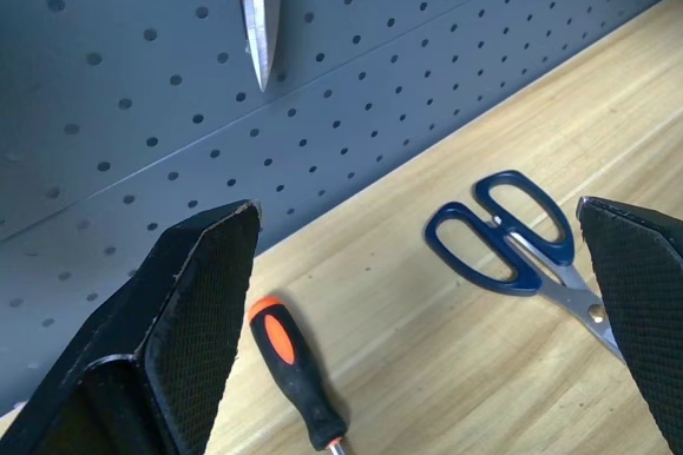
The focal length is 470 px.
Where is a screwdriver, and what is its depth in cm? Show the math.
Position in the image: (295, 371)
Opposite edges: (281, 388), (320, 369)
Apparent span = √((320 - 281)² + (388 - 369)²) = 43 px
Real span ≈ 2.2 cm
Distance = focal length · real span / apparent span = 470 · 2.2 / 43 = 24.0 cm
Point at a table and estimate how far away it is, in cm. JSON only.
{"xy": [662, 101], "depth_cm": 35.6}
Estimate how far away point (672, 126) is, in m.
0.337
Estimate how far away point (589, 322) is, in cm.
24.8
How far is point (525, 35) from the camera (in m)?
0.358
